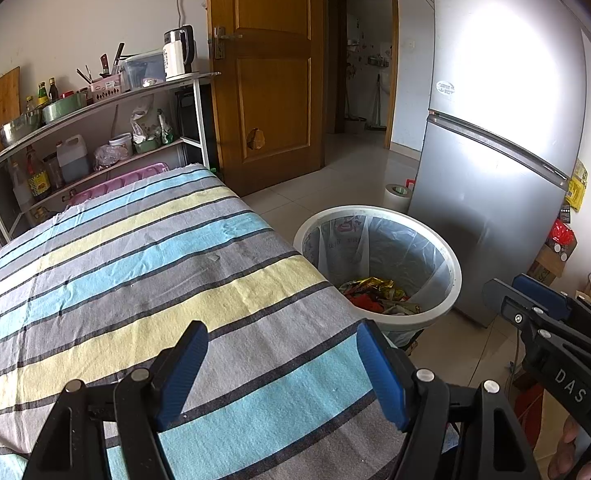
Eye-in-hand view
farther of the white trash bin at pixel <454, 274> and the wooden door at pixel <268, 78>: the wooden door
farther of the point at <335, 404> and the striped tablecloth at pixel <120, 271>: the striped tablecloth at pixel <120, 271>
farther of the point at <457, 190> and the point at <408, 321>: the point at <457, 190>
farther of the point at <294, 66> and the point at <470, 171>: the point at <294, 66>
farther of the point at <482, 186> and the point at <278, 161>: the point at <278, 161>
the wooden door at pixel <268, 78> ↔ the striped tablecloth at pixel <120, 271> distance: 129 centimetres
